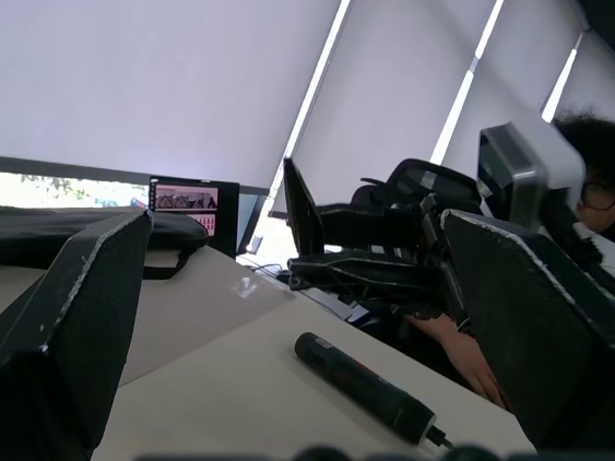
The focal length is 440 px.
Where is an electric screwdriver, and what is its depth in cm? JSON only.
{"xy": [363, 389], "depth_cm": 46.9}
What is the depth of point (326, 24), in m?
1.32
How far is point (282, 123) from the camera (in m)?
1.35
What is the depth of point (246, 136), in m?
1.27
